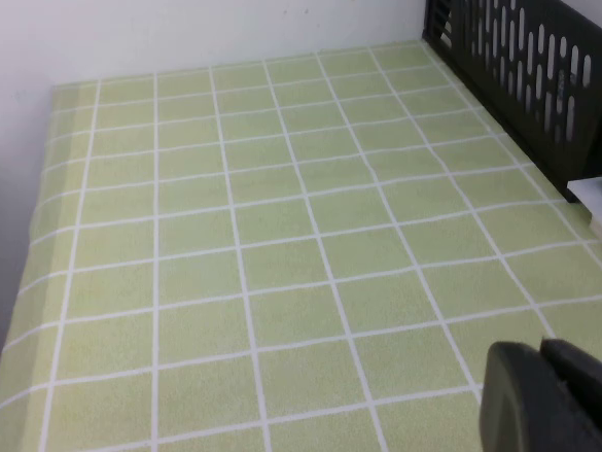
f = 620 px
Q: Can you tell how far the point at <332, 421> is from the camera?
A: About 27.9 cm.
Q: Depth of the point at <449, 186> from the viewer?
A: About 41.9 cm.
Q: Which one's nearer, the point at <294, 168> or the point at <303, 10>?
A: The point at <294, 168>.
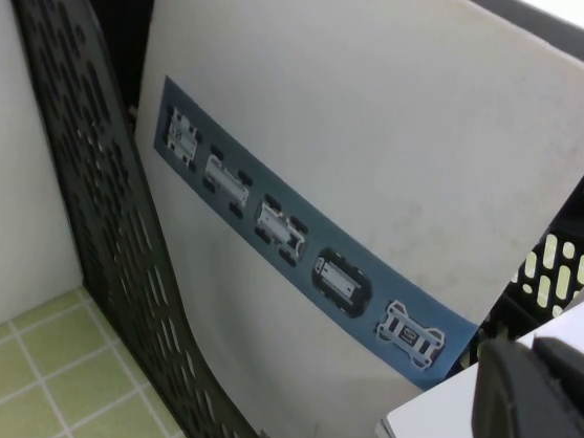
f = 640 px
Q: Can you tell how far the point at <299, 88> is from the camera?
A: About 27.5 cm.
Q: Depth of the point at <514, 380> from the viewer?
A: About 9.6 cm.
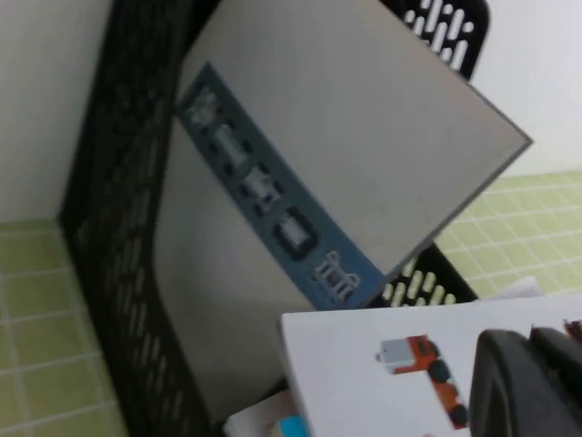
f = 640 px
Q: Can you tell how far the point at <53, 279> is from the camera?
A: About 52.8 cm.
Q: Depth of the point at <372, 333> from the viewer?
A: About 36.2 cm.
